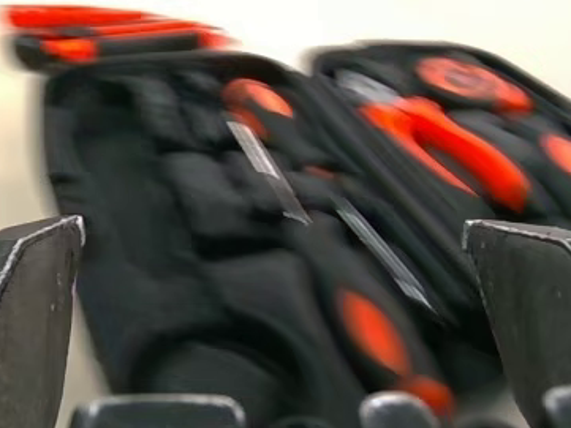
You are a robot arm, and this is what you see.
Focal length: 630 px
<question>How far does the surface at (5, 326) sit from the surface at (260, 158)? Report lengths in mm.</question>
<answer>223 mm</answer>
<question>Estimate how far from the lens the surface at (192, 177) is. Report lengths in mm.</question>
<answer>260 mm</answer>
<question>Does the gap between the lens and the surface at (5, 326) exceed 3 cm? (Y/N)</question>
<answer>Y</answer>
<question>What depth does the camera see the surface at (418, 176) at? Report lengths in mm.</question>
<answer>277 mm</answer>
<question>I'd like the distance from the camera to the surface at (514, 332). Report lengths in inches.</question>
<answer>3.6 in</answer>
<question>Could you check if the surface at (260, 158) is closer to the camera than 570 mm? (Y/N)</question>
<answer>Y</answer>
